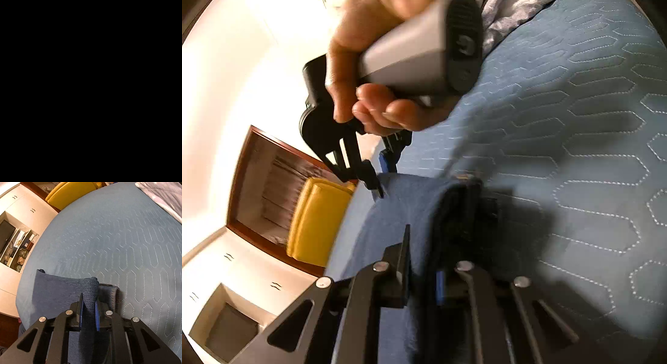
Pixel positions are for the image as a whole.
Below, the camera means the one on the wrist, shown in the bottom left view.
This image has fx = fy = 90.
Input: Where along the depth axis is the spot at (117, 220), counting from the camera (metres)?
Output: roughly 0.257 metres
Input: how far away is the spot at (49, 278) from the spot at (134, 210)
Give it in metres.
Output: roughly 0.394 metres
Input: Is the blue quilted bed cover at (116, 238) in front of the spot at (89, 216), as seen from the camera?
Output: yes
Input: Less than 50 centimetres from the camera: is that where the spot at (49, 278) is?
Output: yes
